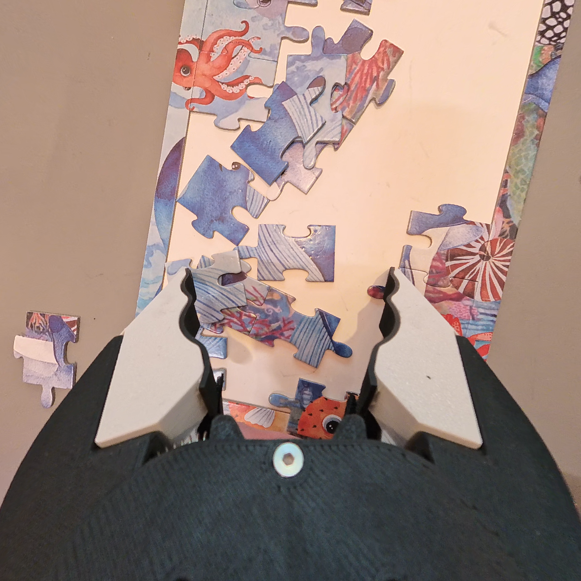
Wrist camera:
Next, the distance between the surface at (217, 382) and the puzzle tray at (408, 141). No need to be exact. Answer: Approximately 19 centimeters
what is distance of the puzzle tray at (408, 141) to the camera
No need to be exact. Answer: Approximately 14 centimeters
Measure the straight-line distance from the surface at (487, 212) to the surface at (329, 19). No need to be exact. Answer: Approximately 15 centimeters
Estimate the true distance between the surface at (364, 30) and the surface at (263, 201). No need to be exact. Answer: Approximately 11 centimeters
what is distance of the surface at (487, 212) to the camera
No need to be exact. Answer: Approximately 14 centimeters
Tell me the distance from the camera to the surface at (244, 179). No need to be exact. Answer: Approximately 15 centimeters
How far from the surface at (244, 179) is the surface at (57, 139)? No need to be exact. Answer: Approximately 12 centimeters
